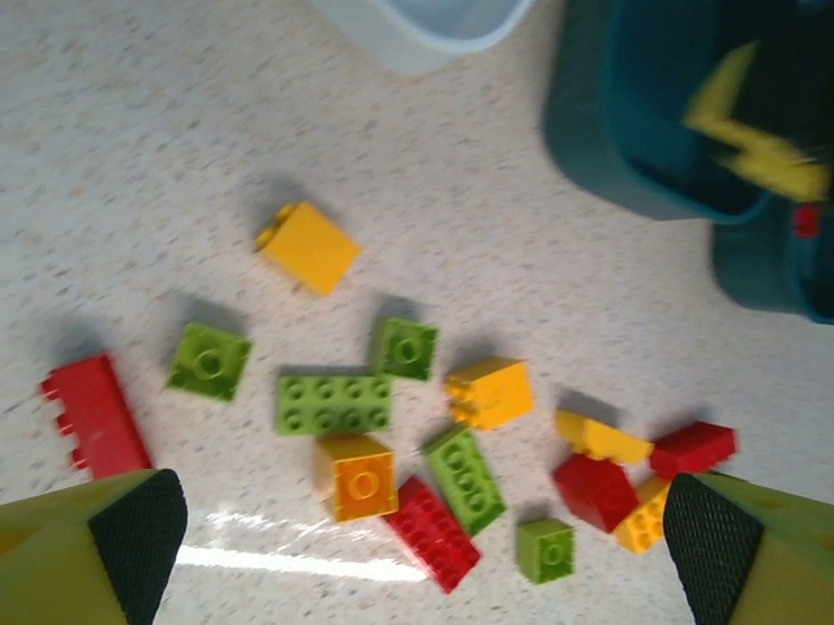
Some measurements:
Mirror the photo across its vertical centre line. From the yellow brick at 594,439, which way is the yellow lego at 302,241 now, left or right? Right.
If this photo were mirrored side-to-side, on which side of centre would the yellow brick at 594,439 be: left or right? Left.
